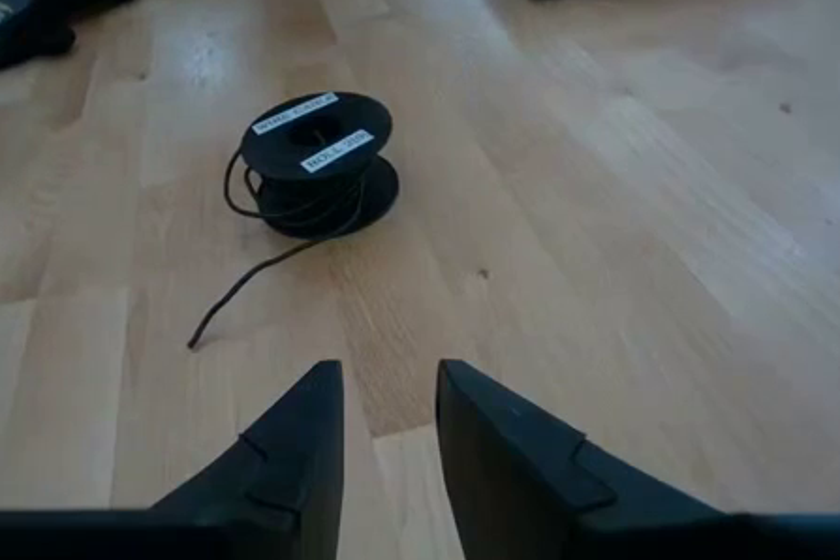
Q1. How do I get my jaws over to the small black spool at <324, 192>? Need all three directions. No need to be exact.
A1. Left: 1 centimeter; up: 0 centimeters; forward: 15 centimeters

